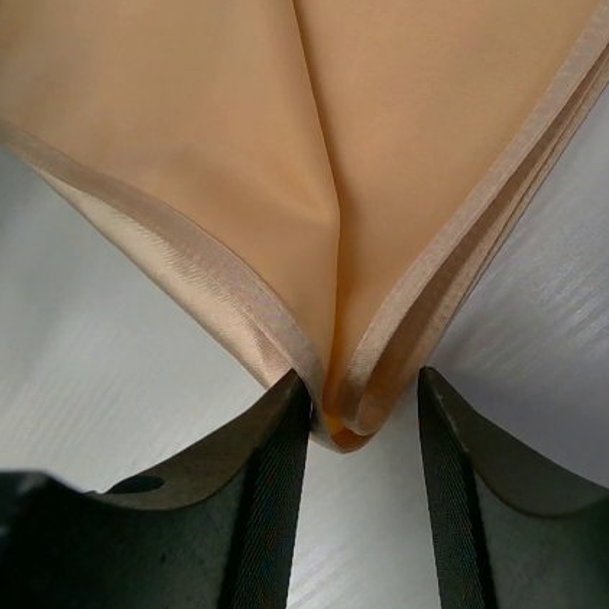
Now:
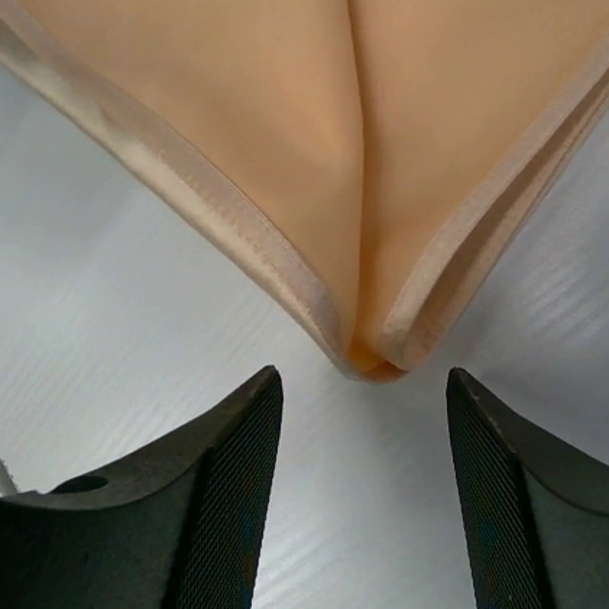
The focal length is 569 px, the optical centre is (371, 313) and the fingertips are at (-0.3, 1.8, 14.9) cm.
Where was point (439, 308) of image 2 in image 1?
[397, 367]
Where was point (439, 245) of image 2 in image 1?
[391, 305]
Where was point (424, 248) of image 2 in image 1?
[380, 306]
